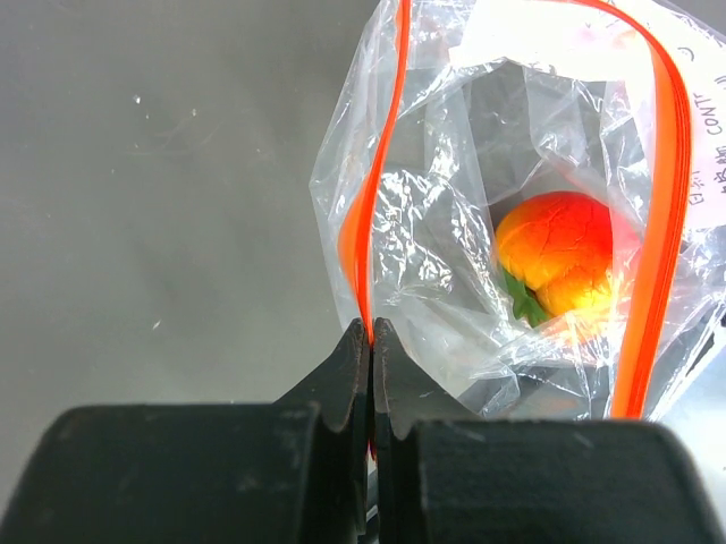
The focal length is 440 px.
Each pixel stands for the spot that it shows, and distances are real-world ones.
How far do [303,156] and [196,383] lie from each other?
0.117 meters

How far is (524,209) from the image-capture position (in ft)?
0.763

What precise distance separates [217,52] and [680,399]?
0.470 meters

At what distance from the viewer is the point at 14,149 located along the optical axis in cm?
16.0

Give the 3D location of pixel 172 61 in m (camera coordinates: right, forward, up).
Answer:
(-0.080, 0.178, 0.086)

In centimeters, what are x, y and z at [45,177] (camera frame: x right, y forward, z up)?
(-12.2, 16.5, 3.6)

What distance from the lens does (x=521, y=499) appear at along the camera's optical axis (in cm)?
3.1

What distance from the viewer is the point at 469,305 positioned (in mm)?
259

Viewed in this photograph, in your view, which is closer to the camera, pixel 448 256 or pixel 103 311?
pixel 103 311

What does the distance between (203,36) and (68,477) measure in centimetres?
19.4

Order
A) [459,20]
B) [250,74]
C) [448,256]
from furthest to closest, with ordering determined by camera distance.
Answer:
[448,256] → [459,20] → [250,74]

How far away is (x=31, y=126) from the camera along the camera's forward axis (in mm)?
161

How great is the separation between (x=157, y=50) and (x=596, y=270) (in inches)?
8.60

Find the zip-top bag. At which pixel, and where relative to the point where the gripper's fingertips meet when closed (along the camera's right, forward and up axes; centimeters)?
(455, 238), offset (4.8, 10.2, 3.8)

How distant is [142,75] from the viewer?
0.174 meters

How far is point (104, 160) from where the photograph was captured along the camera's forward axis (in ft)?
0.568

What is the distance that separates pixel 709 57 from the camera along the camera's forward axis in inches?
5.59

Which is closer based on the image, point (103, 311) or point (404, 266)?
point (103, 311)
